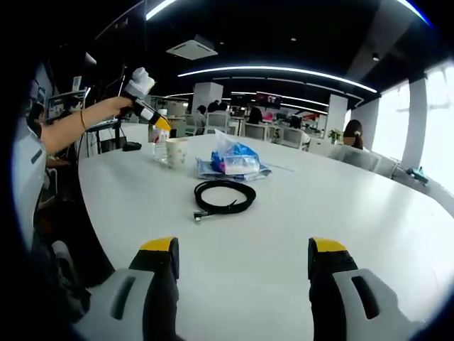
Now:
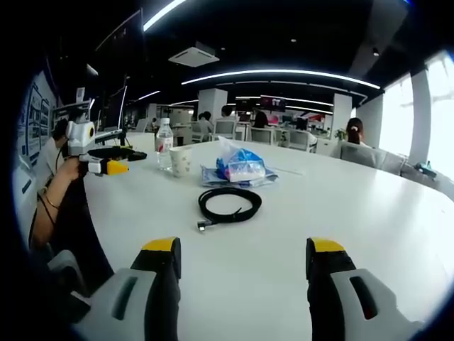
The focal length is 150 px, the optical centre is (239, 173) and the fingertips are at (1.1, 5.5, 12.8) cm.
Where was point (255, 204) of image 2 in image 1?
[250, 197]
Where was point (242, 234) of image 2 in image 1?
[237, 226]
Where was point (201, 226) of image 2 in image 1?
[197, 216]
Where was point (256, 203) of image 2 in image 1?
[250, 196]
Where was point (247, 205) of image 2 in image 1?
[242, 198]
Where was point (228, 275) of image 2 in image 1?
[226, 266]
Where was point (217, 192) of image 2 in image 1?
[212, 184]
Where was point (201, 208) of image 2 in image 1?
[197, 199]
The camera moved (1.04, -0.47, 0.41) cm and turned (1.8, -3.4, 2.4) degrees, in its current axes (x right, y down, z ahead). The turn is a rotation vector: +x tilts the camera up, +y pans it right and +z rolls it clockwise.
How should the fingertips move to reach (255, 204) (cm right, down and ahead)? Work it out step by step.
Match in image 1: (250, 197)
Lens distortion: small
Corrected for the turn = (250, 197) rotated by (-1.8, 3.4, -2.4) degrees = (260, 201)
Disparity in x = 260 - 255 = 5 px, too small to triangulate
Depth by eye ≈ 29.9 cm
Right of the camera ≈ 3.3 cm
Down from the camera ≈ 6.3 cm
From the fingertips = (right, down, depth) - fingertips = (3.3, 6.3, 29.9) - (1.1, 5.5, 12.8) = (2.2, 0.8, 17.1) cm
Would closing now pinch that exact spot? no
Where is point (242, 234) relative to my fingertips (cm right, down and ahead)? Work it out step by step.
Match in image 1: (237, 226)
Lens distortion: small
Corrected for the turn = (237, 226) rotated by (-1.8, 3.4, -2.4) degrees = (248, 231)
Disparity in x = 248 - 242 = 6 px, too small to triangulate
Depth by eye ≈ 22.7 cm
Right of the camera ≈ 0.4 cm
Down from the camera ≈ 9.9 cm
From the fingertips = (right, down, depth) - fingertips = (0.4, 9.9, 22.7) - (1.1, 5.5, 12.8) = (-0.7, 4.4, 9.9) cm
Would closing now pinch that exact spot? no
